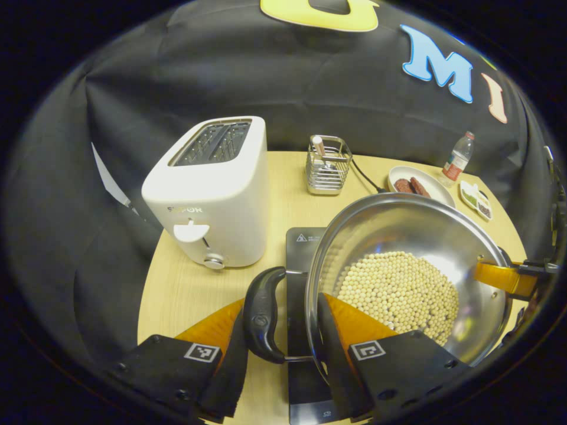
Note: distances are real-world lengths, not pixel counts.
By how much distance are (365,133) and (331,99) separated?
0.501 feet

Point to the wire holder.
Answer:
(328, 166)

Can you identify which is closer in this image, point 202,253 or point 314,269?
point 314,269

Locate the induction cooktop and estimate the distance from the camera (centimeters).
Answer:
[300,283], 21.8 centimeters

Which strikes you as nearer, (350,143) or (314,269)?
(314,269)

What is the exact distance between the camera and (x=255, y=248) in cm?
25.3

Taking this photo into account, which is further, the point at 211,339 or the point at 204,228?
the point at 204,228

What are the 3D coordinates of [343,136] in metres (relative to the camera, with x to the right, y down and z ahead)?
(0.169, -0.243, 0.474)

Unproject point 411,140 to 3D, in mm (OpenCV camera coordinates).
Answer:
(415, -268, 468)

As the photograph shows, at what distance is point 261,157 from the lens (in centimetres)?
22.9

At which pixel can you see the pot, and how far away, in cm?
(406, 277), 19.3 cm

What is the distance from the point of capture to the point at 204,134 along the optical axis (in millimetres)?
250

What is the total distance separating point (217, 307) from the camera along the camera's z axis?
0.230 m

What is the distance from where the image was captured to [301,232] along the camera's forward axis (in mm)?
273

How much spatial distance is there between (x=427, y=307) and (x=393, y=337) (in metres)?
0.170

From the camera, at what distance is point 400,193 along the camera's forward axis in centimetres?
20.5

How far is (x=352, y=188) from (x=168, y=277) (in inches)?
17.03

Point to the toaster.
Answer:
(211,195)

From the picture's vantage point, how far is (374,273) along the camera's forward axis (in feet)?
0.665

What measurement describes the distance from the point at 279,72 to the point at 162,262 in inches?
19.84

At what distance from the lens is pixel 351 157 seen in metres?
0.326
